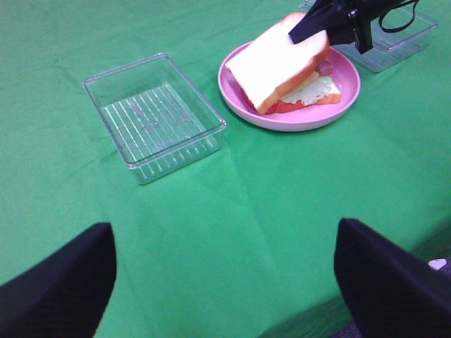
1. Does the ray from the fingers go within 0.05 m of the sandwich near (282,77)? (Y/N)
N
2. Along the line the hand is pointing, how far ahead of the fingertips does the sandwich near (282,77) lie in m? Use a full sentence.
Moving straight along its axis, the tool tip reaches the level of the sandwich near (282,77) after 0.373 m.
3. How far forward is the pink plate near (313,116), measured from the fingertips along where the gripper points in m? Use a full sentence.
The approach depth from the fingertips to the pink plate near (313,116) is about 0.386 m.
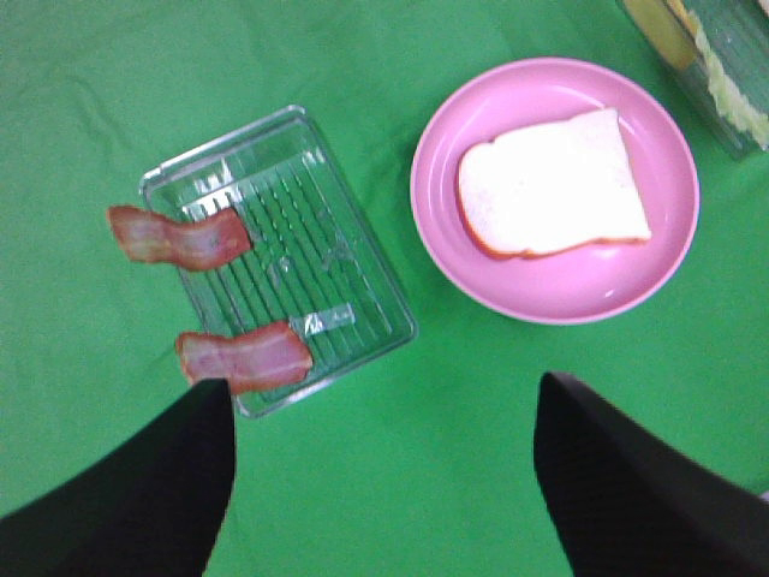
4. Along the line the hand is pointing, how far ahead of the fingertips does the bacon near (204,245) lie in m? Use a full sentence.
Moving straight along its axis, the tool tip reaches the level of the bacon near (204,245) after 0.337 m.
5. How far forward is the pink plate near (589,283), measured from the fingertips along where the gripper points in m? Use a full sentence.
The approach depth from the fingertips to the pink plate near (589,283) is about 0.310 m.
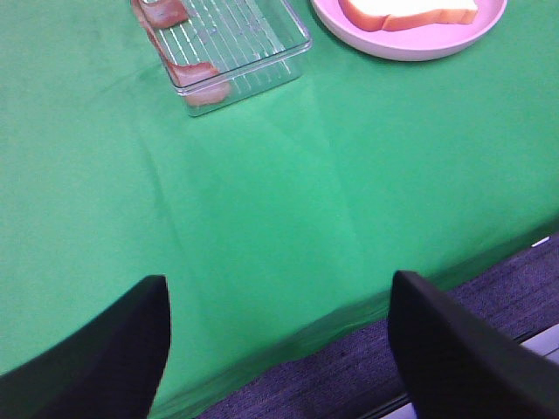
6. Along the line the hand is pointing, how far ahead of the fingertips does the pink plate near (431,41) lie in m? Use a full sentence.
Moving straight along its axis, the tool tip reaches the level of the pink plate near (431,41) after 0.371 m.
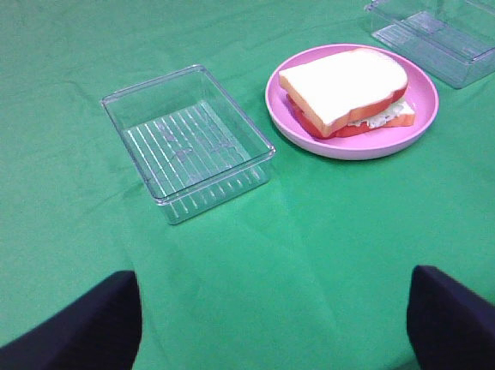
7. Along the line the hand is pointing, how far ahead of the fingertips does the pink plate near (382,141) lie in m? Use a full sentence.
Moving straight along its axis, the tool tip reaches the level of the pink plate near (382,141) after 0.386 m.
